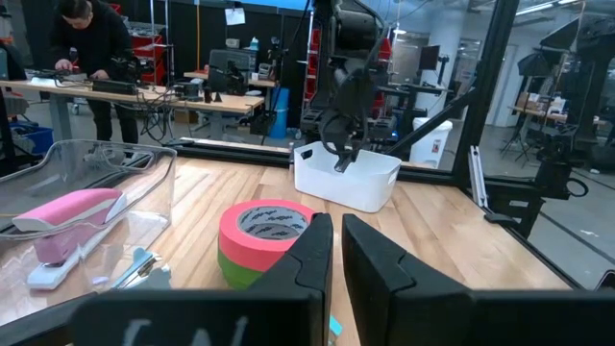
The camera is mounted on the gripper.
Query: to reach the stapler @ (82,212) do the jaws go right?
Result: no
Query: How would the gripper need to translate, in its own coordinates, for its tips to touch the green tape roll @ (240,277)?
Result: left: 0.08 m / down: 0.15 m / forward: 0.17 m
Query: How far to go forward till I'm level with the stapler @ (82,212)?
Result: about 0.22 m
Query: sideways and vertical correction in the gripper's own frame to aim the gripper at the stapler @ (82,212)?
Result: left: 0.27 m / down: 0.10 m
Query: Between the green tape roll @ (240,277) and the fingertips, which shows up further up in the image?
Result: the fingertips
